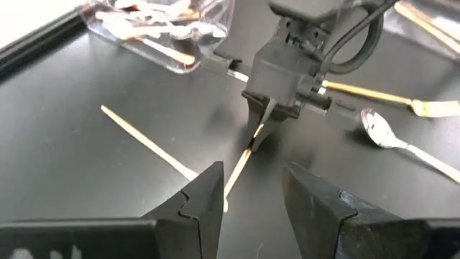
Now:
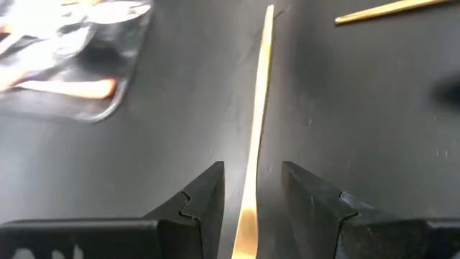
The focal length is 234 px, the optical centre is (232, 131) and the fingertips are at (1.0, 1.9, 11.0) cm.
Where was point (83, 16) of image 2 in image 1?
[186, 19]
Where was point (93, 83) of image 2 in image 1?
[183, 56]
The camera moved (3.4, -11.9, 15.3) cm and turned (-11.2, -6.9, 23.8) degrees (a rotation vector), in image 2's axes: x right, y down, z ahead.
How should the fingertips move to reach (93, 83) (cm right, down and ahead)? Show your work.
Same point in image 1: (183, 56)
Lens distortion: small
Corrected for the turn = (183, 56) rotated by (11.2, 6.9, -23.8) degrees = (172, 28)
Parallax in x = 172 − 93 = 79 px
Pixels from centre = 172 − 232 = -60 px
Depth = (focal length × move right − pixels from centre × move ahead) ÷ parallax = (234 × 3.4 − (-60) × 15.3) ÷ 79 = (795.6 − (-918)) ÷ 79 = 1713.6 ÷ 79 = 21.7 cm
Right of the camera ≈ -13.1 cm
Down from the camera ≈ -4.5 cm
Offset = (right, down, depth) − fingertips = (-13.1, -4.5, 21.7) − (1.0, 1.9, 11.0) = (-14.1, -6.4, 10.7) cm
If I closed now, would that point be between the fingertips? no
